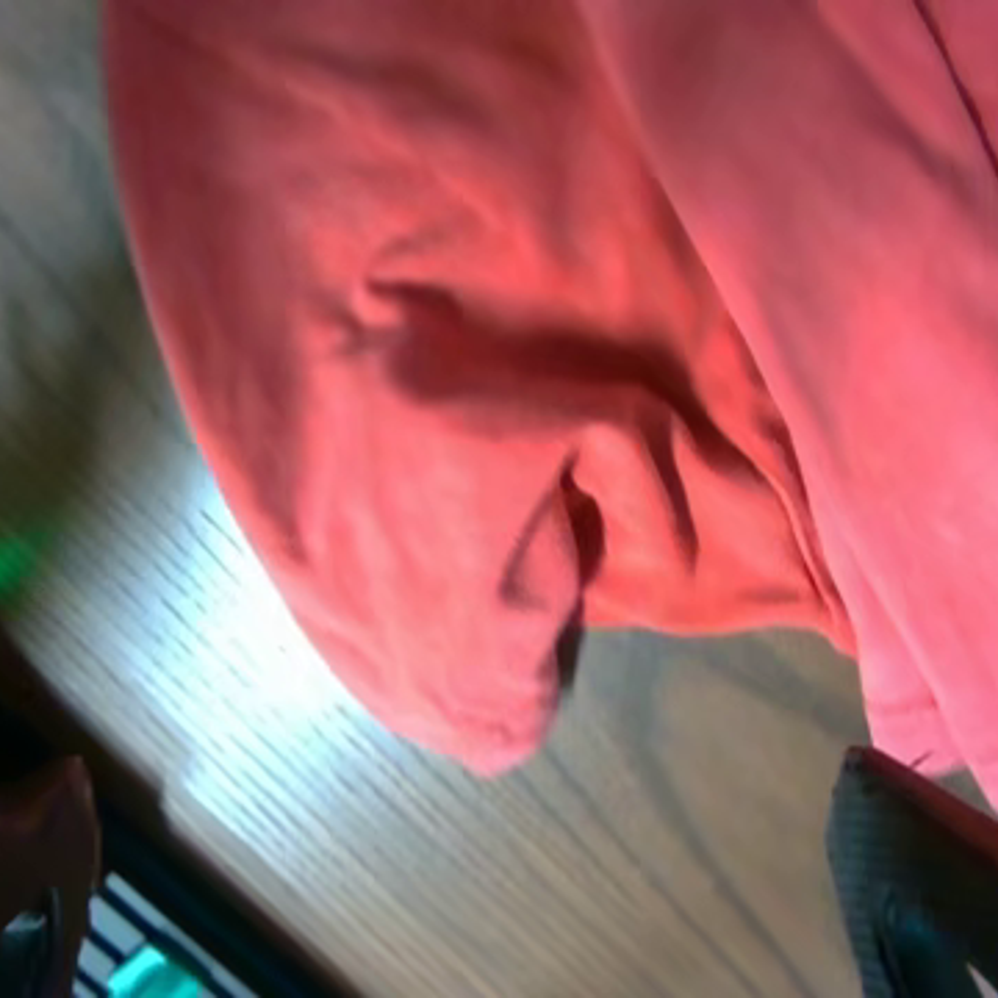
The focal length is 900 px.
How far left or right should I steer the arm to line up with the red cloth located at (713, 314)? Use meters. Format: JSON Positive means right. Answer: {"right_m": 0.054}
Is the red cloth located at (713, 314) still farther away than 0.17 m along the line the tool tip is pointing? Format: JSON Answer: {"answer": false}
